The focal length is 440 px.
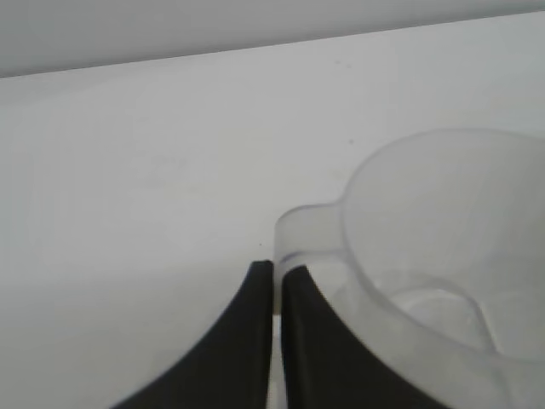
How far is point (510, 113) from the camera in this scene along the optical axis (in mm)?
267

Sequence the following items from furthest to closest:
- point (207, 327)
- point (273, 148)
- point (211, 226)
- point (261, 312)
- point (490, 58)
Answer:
1. point (490, 58)
2. point (273, 148)
3. point (211, 226)
4. point (207, 327)
5. point (261, 312)

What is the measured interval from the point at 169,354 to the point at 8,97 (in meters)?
0.268

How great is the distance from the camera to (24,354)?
0.173m

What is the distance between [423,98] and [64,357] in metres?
0.246

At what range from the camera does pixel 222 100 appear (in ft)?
1.009

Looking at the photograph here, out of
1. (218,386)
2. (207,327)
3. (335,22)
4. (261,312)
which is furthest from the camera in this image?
(335,22)

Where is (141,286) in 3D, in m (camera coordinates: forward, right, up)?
(0.193, -0.060, -0.041)

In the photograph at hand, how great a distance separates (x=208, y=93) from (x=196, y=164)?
83mm

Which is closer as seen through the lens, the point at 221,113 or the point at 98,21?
the point at 221,113

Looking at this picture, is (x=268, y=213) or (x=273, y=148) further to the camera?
(x=273, y=148)

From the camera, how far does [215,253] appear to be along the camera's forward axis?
204mm

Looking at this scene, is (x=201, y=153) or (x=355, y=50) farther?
(x=355, y=50)

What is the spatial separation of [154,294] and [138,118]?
149 millimetres

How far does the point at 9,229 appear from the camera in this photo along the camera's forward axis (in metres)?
0.227

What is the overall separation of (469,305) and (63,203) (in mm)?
207

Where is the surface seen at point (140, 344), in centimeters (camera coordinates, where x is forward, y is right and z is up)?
(17.2, -5.4, -5.9)

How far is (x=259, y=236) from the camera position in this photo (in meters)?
0.209

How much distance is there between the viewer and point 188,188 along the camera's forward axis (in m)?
0.240

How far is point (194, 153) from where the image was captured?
0.862ft

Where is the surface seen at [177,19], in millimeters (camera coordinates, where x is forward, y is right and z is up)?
(353, -80, 139)

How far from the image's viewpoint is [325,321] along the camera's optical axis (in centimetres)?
8.9

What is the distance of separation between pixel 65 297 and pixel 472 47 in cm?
31.8
